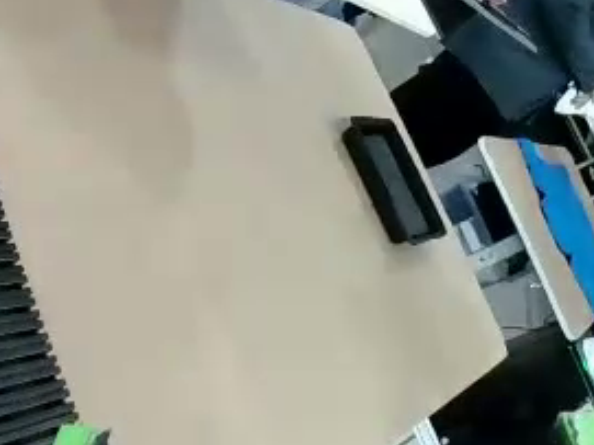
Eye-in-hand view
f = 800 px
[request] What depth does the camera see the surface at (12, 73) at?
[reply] about 60.0 cm
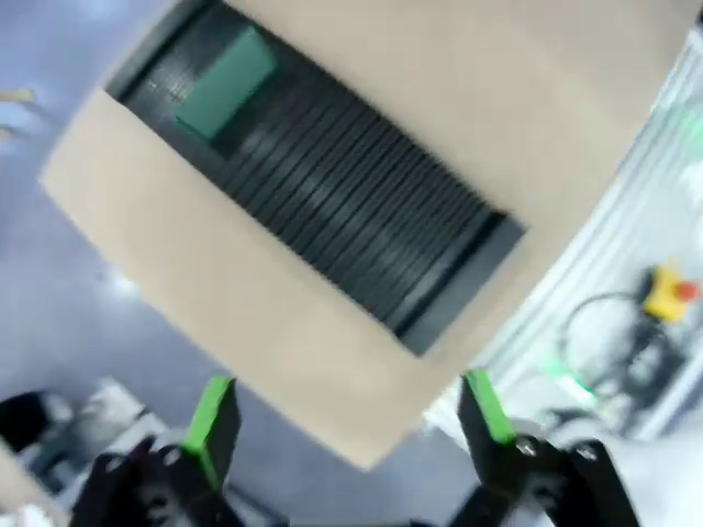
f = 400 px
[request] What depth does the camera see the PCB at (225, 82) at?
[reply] about 35.5 cm
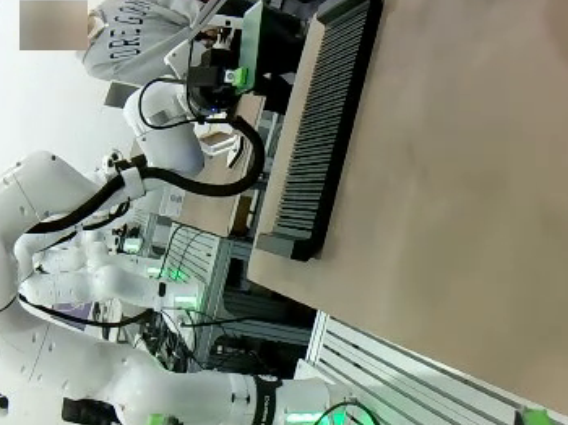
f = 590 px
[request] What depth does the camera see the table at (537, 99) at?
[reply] about 53.6 cm
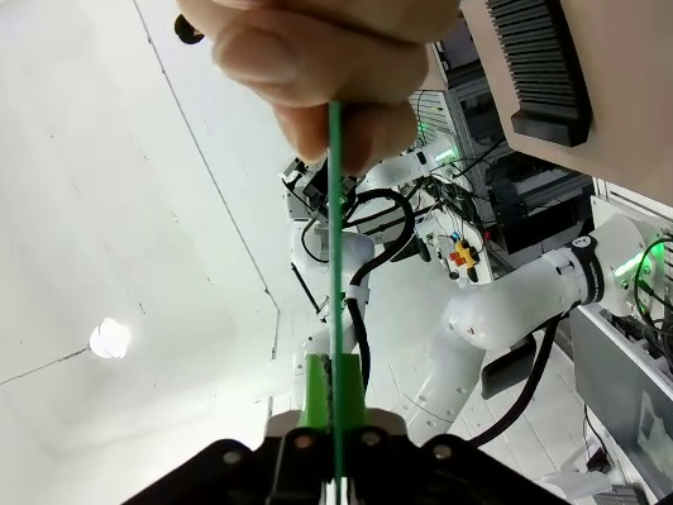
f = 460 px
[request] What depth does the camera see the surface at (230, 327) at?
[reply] about 549.7 cm
